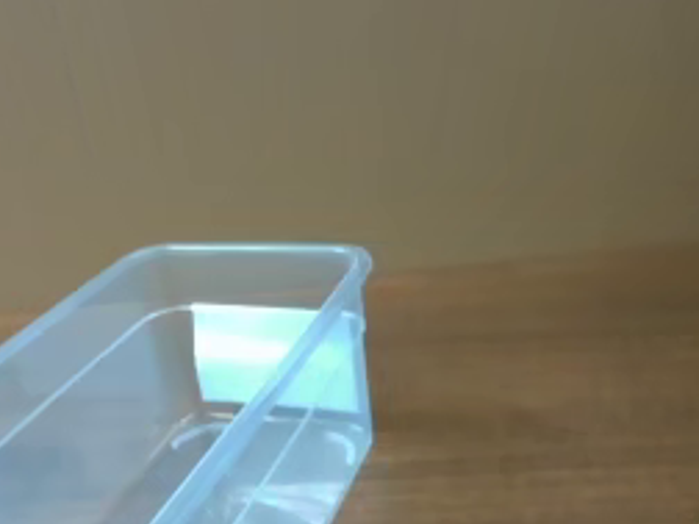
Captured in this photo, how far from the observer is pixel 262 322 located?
0.451 metres

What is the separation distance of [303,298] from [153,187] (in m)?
0.216

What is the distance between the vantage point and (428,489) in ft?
1.316

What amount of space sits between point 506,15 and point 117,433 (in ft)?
1.092

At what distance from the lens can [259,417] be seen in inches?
12.14

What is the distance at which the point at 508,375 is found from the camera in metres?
0.483

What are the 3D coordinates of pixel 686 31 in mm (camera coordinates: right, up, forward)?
(209, 142, 551)

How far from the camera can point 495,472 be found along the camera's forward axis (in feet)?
1.329

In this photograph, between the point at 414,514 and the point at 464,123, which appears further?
the point at 464,123

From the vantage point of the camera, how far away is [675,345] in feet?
1.596

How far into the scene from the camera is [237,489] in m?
0.298

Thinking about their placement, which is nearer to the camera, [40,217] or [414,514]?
[414,514]

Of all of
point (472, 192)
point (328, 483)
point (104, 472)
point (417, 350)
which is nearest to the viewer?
point (328, 483)

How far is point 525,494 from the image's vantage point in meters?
0.389

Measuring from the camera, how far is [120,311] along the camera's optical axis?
44.2 centimetres

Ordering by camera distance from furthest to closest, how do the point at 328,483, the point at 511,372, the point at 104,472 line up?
the point at 511,372, the point at 104,472, the point at 328,483

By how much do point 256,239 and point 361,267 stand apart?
239 millimetres

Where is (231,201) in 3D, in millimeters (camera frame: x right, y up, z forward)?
(-78, 40, 613)

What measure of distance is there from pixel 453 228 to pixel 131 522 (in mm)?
300

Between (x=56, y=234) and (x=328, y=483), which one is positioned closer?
(x=328, y=483)

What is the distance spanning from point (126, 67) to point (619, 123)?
1.037 ft

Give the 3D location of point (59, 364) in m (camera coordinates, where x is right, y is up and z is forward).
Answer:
(-0.126, -0.045, 0.401)

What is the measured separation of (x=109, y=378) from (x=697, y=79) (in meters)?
0.398
